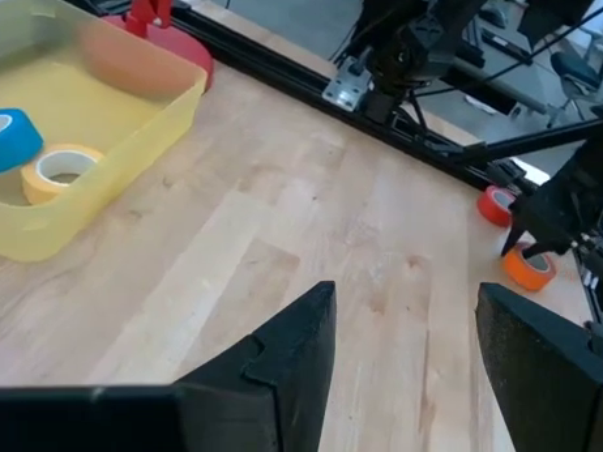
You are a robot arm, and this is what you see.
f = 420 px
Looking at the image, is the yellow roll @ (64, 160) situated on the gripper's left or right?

left

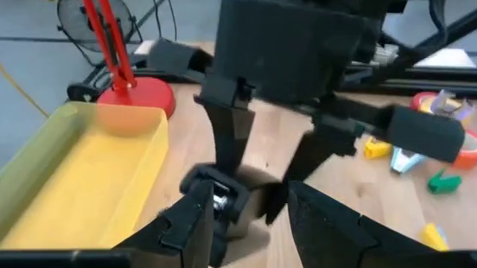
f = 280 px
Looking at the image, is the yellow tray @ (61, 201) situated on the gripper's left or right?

left

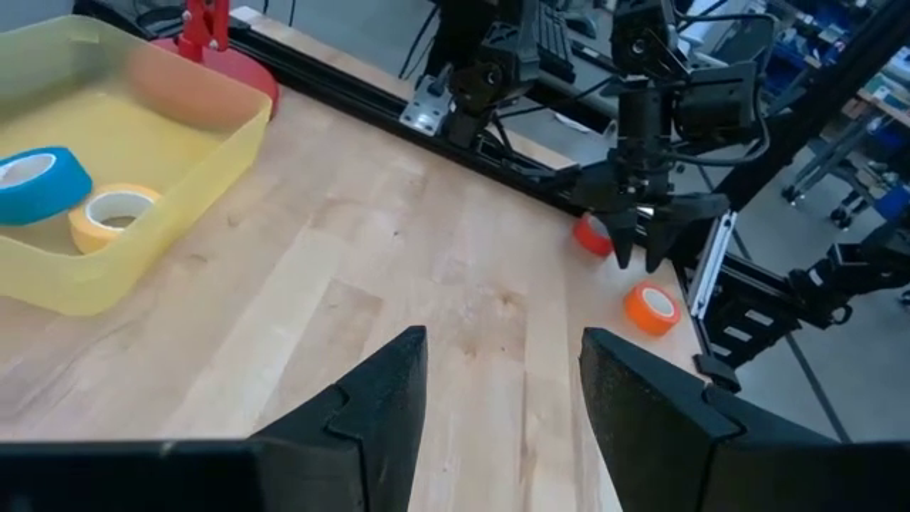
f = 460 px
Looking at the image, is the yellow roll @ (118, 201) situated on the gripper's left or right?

left

